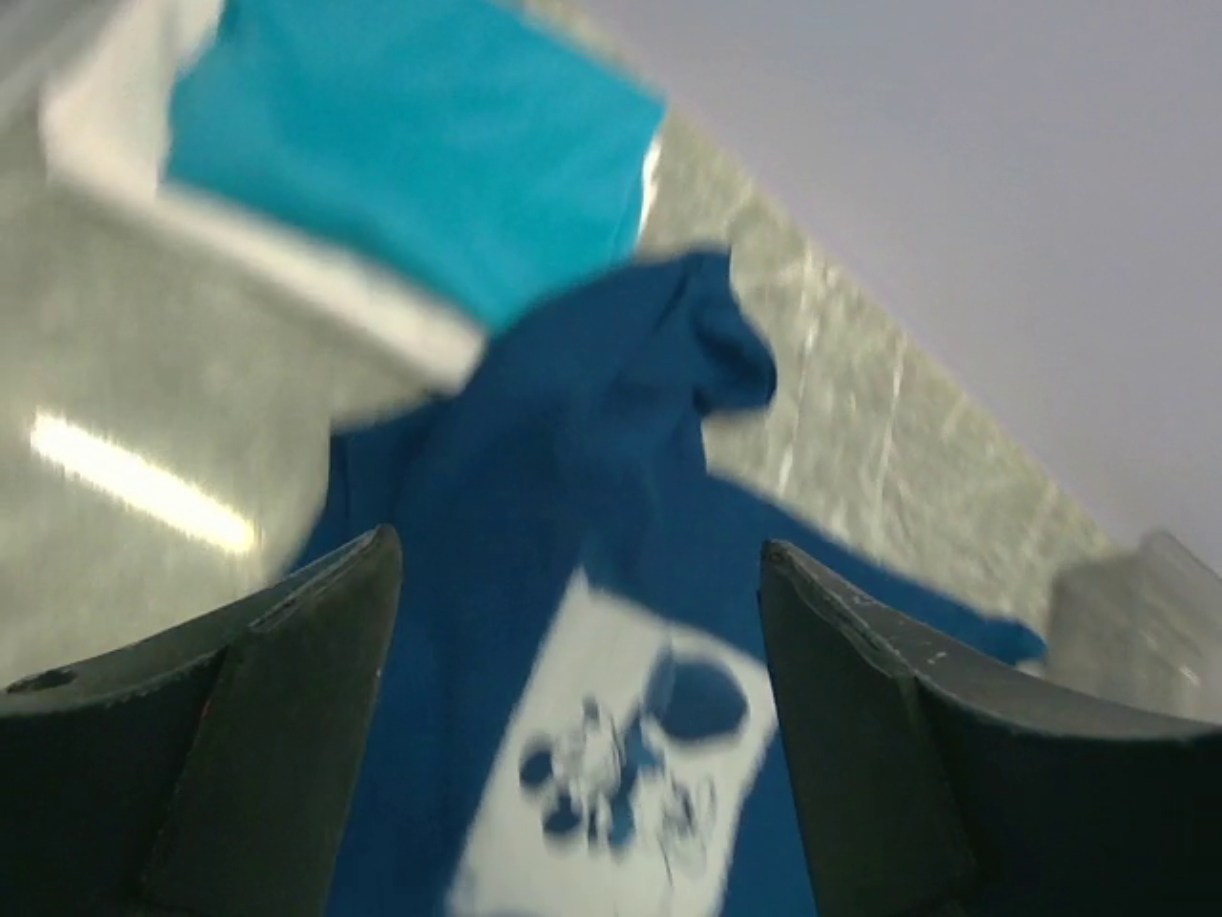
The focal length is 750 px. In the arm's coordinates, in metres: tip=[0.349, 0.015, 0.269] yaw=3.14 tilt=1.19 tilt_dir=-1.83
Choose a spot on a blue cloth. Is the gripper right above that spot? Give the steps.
Blue cloth: at (430, 134)
Where the gripper would land: (314, 600)
Offset right in the image ≈ 0.022 m
Offset up in the image ≈ 0.232 m
Image right, in the arm's axes = (cos(yaw), sin(yaw)) = (cos(3.14), sin(3.14)) = (-1.000, 0.002)
Image up, in the arm's axes = (-sin(yaw), cos(yaw)) = (-0.002, -1.000)
Move = offset right × image right + offset up × image up = 0.022 × (-1.000, 0.002) + 0.232 × (-0.002, -1.000) = (-0.022, -0.232) m
Goal = tip + move = (0.349, 0.015) + (-0.022, -0.232) = (0.327, -0.217) m
Distance to move = √((-0.022)² + (-0.232)²) = 0.233 m
Lined up (within 0.02 m)? 0.233 ≥ 0.02, so no
